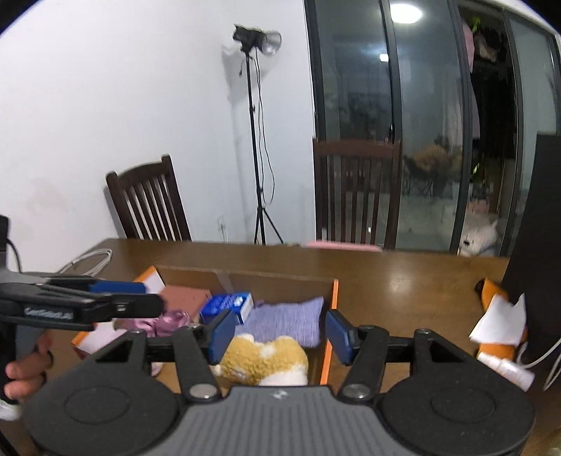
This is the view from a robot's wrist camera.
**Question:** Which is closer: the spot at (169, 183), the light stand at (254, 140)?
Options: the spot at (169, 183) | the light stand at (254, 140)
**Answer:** the spot at (169, 183)

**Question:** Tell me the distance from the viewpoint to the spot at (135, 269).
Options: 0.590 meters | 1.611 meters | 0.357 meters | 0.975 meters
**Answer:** 0.590 meters

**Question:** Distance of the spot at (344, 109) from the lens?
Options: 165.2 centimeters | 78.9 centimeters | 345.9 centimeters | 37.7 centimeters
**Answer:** 165.2 centimeters

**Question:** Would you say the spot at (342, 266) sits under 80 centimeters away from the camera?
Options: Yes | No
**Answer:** Yes

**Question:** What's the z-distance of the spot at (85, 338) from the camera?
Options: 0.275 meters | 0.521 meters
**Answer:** 0.275 meters

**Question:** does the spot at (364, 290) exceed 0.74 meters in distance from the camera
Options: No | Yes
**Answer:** No

